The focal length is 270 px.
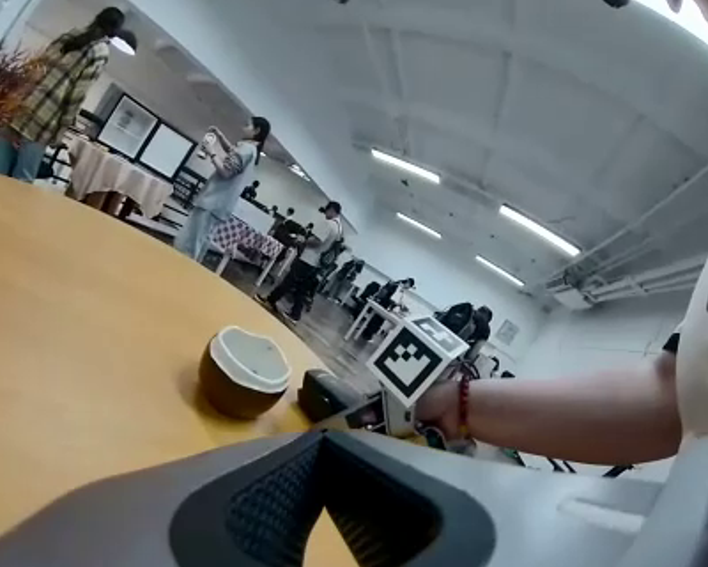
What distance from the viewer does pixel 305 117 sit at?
13.216 feet

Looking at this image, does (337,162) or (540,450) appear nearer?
(540,450)

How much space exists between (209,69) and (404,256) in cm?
466.4

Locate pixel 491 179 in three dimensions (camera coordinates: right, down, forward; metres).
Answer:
(2.327, -1.762, 4.201)

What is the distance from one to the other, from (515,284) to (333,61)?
564.1 cm

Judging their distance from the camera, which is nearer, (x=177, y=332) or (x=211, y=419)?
(x=211, y=419)

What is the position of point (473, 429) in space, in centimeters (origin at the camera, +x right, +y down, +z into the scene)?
(12.8, 15.1, 24.8)

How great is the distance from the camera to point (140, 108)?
1626 mm

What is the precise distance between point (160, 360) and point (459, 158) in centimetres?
494.3

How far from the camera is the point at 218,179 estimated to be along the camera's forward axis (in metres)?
1.722

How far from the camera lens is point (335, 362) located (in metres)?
2.953

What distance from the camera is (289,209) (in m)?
5.538

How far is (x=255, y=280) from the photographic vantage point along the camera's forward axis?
158.54 inches

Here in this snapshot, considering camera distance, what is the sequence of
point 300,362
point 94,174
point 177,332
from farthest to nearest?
point 94,174 > point 300,362 > point 177,332

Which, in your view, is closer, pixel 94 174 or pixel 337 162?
pixel 94 174

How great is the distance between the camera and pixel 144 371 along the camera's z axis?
0.207 m

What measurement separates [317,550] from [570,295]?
241.07 inches

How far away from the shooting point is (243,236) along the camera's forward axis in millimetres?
2958

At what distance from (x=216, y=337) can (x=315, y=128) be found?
4.971m

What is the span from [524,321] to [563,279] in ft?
4.936

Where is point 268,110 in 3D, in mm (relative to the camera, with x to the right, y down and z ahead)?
(-1177, -2501, 3374)

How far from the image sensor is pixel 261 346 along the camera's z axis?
294 millimetres

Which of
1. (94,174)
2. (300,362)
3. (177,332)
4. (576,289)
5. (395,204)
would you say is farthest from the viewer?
(395,204)
